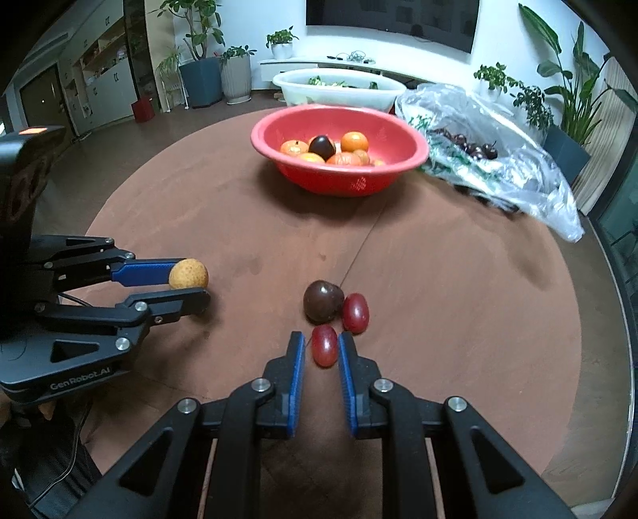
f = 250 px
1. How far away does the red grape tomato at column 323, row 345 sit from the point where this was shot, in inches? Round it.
~6 in
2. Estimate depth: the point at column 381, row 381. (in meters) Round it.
~0.08 m
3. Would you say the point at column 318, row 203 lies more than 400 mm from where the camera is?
No
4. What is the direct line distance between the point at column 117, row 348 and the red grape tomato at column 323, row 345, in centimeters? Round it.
~12 cm
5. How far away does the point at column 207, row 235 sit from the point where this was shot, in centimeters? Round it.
~21 cm
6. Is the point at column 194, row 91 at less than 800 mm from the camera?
No
